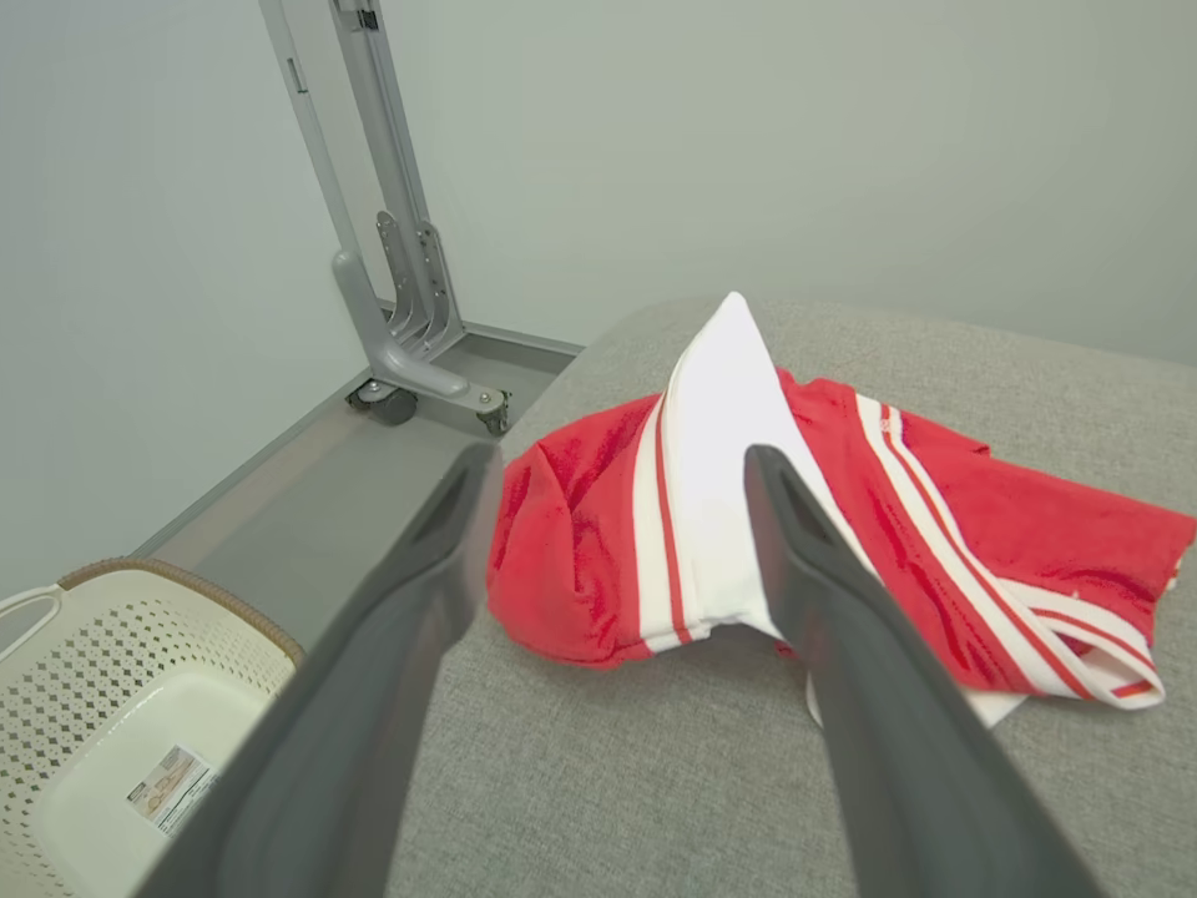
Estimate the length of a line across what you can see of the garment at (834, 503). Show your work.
Physical size ≈ 23.7 cm
Opposite edges: (518, 459), (1181, 553)
Apparent size = sqrt((1181 - 518)^2 + (553 - 459)^2) = 670 px
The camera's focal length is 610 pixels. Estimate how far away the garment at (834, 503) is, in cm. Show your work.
Depth = focal length * physical size / apparent size = 610 * 23.7 / 670 = 21.6 cm
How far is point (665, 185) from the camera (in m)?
0.696
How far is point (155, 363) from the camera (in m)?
0.615
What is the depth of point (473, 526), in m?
0.087
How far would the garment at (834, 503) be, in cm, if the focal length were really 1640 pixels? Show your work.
Depth = focal length * physical size / apparent size = 1640 * 23.7 / 670 = 58.0 cm
